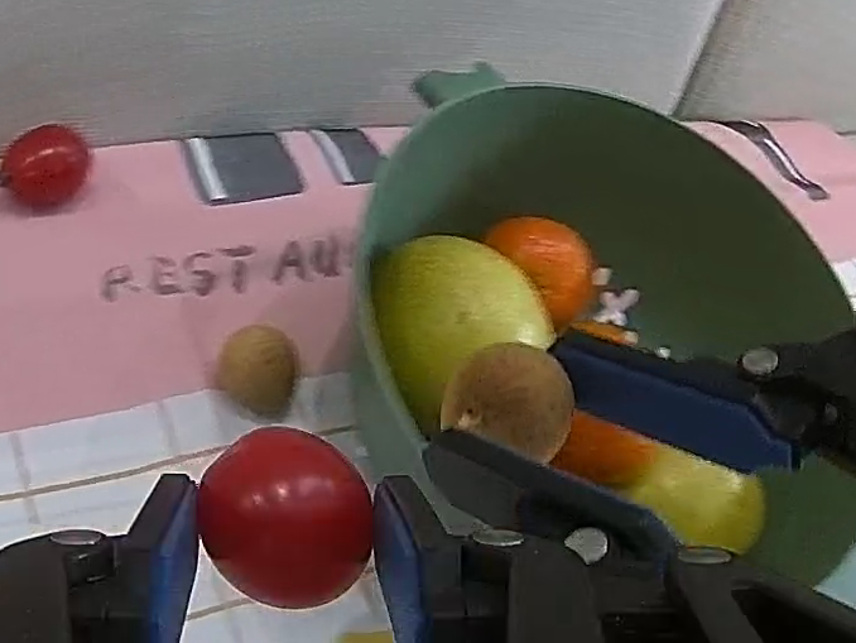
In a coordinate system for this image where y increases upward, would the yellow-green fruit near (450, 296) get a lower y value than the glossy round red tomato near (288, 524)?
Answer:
no
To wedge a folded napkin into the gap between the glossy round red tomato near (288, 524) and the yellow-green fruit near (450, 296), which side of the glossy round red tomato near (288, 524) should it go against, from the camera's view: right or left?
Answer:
right
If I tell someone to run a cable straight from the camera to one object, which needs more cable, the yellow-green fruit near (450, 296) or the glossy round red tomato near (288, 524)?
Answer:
the yellow-green fruit
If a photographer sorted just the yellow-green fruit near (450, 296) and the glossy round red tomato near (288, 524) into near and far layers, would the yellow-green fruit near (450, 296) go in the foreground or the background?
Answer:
the background
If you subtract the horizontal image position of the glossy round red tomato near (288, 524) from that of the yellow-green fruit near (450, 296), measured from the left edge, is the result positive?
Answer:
yes
